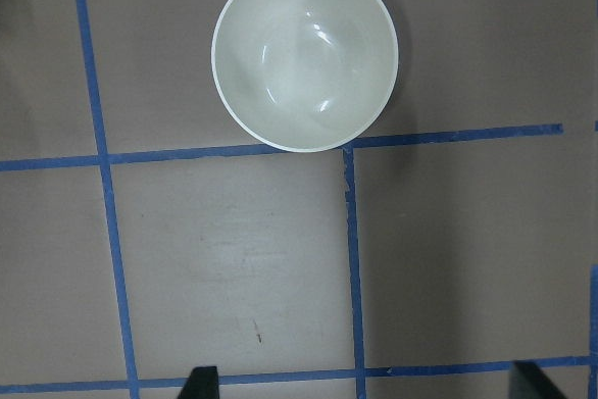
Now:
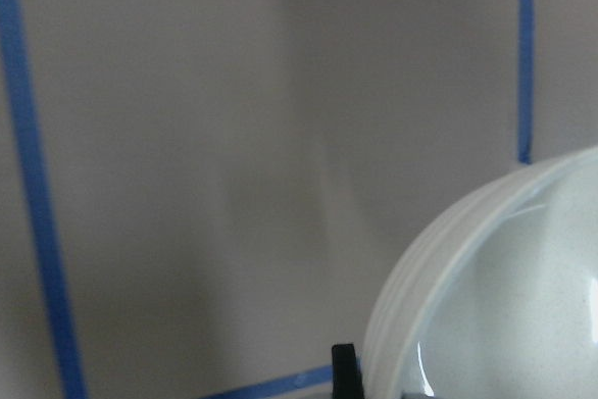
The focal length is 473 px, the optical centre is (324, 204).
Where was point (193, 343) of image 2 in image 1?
[439, 106]
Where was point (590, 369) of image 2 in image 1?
out of view
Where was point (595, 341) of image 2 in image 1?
out of view
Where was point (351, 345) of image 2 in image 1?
on the gripper
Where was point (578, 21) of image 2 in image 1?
out of view
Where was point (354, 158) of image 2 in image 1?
[535, 18]
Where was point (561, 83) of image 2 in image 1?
out of view
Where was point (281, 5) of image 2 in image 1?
out of view
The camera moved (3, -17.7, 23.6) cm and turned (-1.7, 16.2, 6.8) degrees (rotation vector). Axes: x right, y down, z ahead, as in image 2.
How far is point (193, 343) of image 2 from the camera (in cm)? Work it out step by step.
Same point in image 1: (439, 106)
Lens distortion: small
With the camera's turn undone = (439, 106) rotated by (1.7, -16.2, -6.8) degrees = (291, 89)
Disparity in y = 89 - 343 = -254 px
Pixels from centre = 89 - 204 = -115 px
Depth = (focal length * move down - pixels from centre * move ahead) / disparity = (473 * (-17.7) - (-115) * 23.6) / (-254) = (-8372.1 - (-2714)) / (-254) = -5658.1 / (-254) = 22.3 cm
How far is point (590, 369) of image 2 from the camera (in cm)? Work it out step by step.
Same point in image 1: out of view, so can't triangulate
Estimated depth: about 20.4 cm
